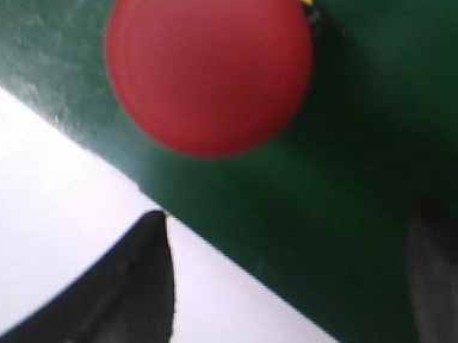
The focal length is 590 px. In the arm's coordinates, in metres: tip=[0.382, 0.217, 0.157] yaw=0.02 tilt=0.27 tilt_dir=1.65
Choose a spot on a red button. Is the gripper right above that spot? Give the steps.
Red button: at (209, 35)
Going straight down, the gripper lands at: (299, 171)
Gap right in the picture ≈ -0.014 m
Gap up in the picture ≈ 0.043 m
Picture right, in the arm's axes = (cos(yaw), sin(yaw)) = (cos(0.02), sin(0.02)) = (1.000, 0.020)
Picture up, in the arm's axes = (-sin(yaw), cos(yaw)) = (-0.020, 1.000)
Move = gap right × picture right + gap up × picture up = -0.014 × (1.000, 0.020) + 0.043 × (-0.020, 1.000) = (-0.015, 0.043) m
Goal = tip + move = (0.382, 0.217) + (-0.015, 0.043) = (0.367, 0.260) m
Distance to move = √((-0.015)² + 0.043²) = 0.046 m
Lined up (within 0.02 m)? 0.046 ≥ 0.02, so no
